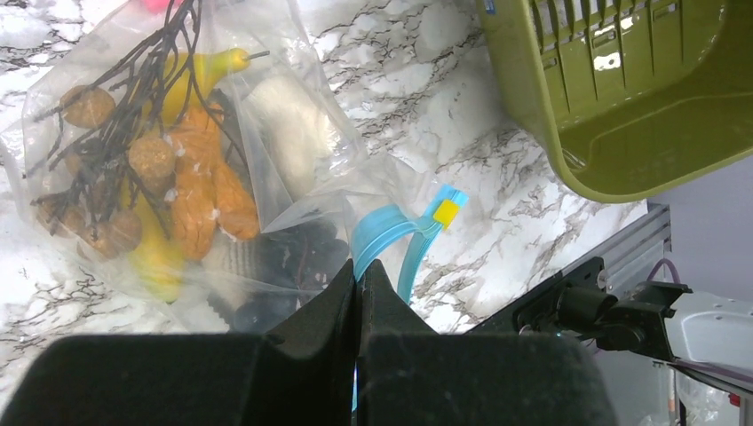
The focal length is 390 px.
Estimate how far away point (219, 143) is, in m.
0.286
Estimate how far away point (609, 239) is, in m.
0.594
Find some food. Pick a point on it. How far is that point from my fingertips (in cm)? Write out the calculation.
Where the fingertips would meet: at (361, 265), depth ≈ 14.9 cm
Food: at (90, 110), depth ≈ 24.9 cm
Ahead = object depth − fingertip depth = 24.9 − 14.9 = 10.0 cm
Right of the fingertips ≈ -18.2 cm
Down from the fingertips ≈ -8.9 cm
Total distance = √(ahead² + right² + down²) = √(10.0² + (-18.2)² + (-8.9)²) = 22.6 cm
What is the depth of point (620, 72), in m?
0.407
